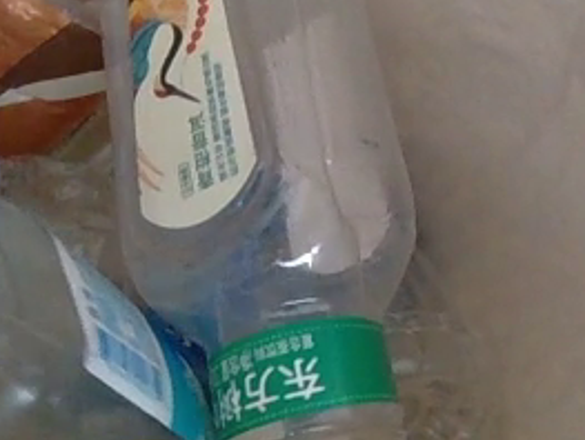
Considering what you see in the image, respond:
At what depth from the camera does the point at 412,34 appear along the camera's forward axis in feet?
0.773

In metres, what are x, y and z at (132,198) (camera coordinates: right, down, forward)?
(-0.034, -0.005, 0.203)

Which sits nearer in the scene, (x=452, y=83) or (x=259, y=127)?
(x=259, y=127)

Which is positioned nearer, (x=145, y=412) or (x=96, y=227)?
(x=145, y=412)

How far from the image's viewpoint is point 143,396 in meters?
0.174

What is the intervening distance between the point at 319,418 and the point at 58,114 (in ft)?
0.412

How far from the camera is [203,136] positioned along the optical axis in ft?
0.642

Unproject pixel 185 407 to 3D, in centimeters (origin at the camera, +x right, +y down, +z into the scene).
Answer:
(-2.1, 3.8, 18.6)

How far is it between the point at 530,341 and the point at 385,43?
0.092 meters

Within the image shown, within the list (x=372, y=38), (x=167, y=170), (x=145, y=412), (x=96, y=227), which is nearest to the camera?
(x=145, y=412)

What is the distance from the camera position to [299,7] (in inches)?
8.37

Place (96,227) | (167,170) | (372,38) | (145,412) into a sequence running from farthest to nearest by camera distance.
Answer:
1. (96,227)
2. (372,38)
3. (167,170)
4. (145,412)

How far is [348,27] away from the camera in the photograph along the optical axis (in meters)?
0.218

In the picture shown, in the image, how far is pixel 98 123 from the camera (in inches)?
10.54

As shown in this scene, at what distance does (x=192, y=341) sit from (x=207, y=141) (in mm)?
44

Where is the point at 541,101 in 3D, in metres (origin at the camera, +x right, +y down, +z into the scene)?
(0.061, -0.029, 0.207)

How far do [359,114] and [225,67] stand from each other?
1.28 inches

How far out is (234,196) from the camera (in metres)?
0.189

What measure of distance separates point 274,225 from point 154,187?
1.14 inches

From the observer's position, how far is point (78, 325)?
0.173m

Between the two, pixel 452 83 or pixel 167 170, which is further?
pixel 452 83

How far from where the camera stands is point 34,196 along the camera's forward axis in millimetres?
248

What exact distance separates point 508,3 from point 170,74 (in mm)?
81
